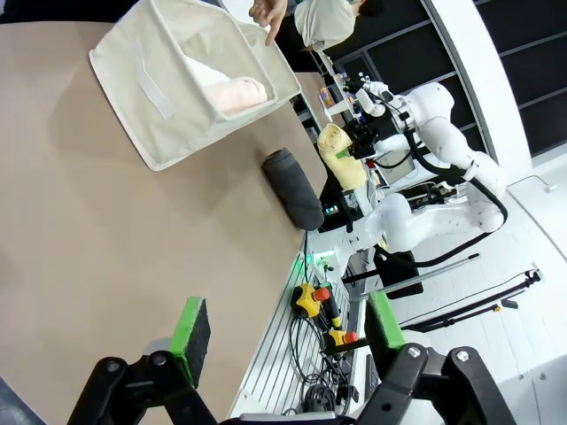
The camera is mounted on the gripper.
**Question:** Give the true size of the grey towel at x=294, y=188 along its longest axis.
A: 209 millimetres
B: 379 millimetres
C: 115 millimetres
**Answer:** A

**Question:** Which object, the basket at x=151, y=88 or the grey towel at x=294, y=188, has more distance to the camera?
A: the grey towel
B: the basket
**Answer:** A

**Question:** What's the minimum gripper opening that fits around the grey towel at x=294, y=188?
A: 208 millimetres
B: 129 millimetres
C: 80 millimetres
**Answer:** C

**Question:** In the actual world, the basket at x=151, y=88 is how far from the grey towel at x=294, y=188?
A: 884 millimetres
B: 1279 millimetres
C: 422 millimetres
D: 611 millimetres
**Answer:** C

